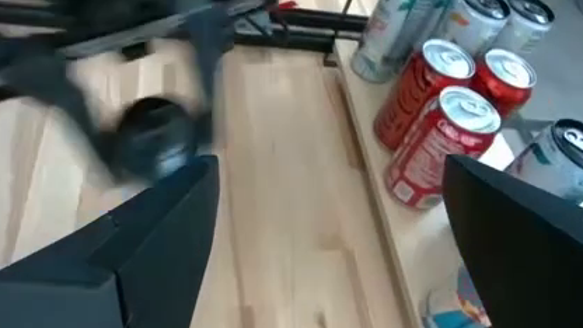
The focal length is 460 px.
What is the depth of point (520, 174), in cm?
37.4
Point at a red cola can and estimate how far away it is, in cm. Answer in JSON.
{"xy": [439, 67], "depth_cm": 42.7}
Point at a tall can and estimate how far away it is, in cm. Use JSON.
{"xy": [530, 21], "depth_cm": 47.5}
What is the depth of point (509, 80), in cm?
44.3
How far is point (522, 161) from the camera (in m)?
0.374
